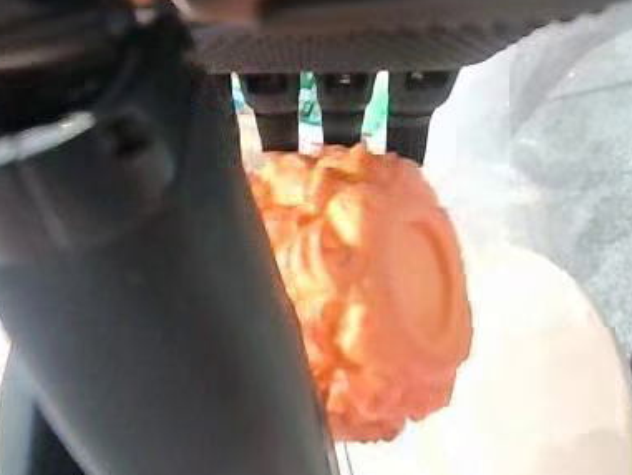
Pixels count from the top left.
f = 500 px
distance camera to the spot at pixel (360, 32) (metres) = 0.063
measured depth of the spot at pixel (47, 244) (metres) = 0.054
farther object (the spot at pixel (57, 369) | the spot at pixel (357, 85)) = spot at pixel (357, 85)
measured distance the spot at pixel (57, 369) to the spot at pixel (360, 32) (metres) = 0.058
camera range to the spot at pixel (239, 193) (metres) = 0.065
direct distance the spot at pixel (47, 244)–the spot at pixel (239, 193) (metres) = 0.023
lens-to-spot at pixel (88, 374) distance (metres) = 0.065
